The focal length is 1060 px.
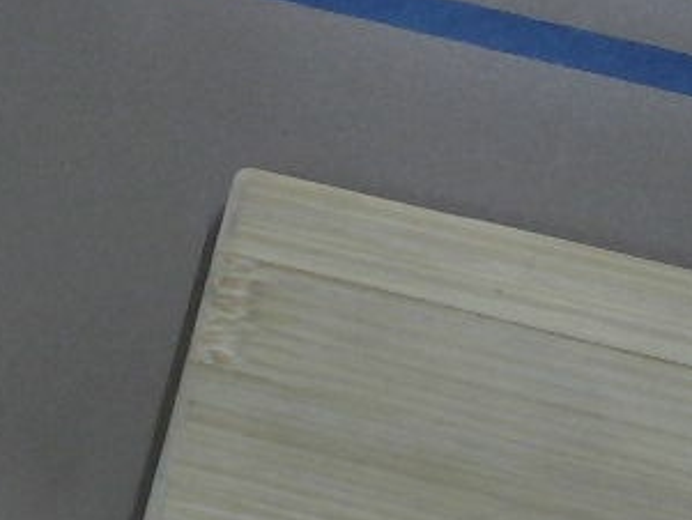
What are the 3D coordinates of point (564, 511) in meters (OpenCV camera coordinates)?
(0.043, 0.049, 0.218)

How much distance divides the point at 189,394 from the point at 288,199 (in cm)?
4.5

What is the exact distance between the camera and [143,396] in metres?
0.228

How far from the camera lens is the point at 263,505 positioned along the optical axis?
0.213 meters

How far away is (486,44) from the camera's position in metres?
0.246

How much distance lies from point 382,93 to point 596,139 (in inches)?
1.95

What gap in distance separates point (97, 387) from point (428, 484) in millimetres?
72

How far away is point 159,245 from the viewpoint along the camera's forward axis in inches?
9.17

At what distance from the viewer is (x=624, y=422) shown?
0.726 feet

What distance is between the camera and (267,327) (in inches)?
8.58

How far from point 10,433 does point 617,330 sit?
12.8cm

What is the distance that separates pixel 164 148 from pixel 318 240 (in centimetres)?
4.3

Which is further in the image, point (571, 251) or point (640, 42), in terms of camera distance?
point (640, 42)

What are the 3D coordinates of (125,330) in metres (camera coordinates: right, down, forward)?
(-0.048, 0.015, 0.230)

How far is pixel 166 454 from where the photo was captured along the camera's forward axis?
214mm

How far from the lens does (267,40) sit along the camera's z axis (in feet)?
0.794

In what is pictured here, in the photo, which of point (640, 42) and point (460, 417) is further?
point (640, 42)

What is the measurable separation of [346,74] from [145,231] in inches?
2.28

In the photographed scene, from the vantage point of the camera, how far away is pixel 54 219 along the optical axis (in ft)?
0.762

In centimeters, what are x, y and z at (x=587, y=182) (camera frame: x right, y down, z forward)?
(5.4, -1.8, 24.3)
